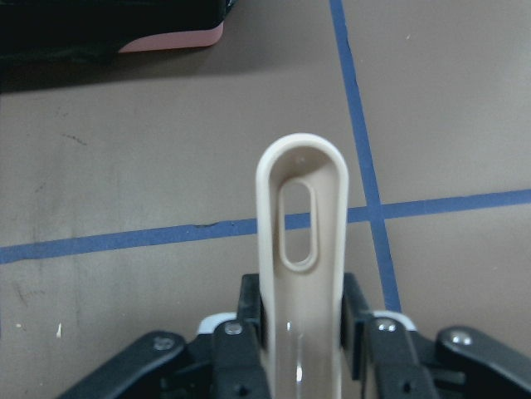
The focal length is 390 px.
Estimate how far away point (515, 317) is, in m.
0.25
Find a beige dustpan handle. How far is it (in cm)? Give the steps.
Pixel: (301, 293)
Edge pixels: (260, 266), (343, 266)
Size in the image = 343 - 260 = 83 px
Actual size ≈ 3.1 cm
Distance from the camera = focal length × actual size / size in the image = 390 × 3.1 / 83 = 14.6 cm
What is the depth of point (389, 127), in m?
0.27
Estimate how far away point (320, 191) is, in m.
0.15
